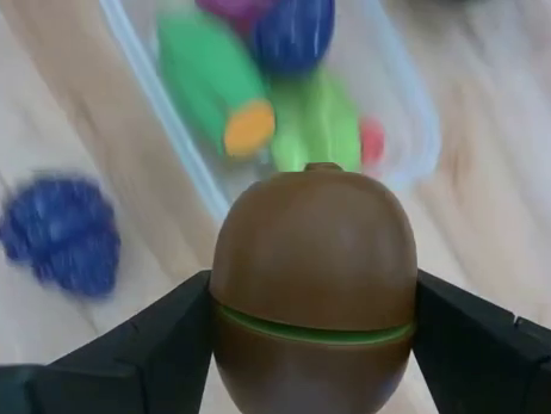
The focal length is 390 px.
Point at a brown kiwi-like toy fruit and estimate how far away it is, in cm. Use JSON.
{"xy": [314, 278], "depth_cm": 7.9}
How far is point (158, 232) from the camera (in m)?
0.216
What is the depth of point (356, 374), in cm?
8.1
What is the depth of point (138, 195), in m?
0.216
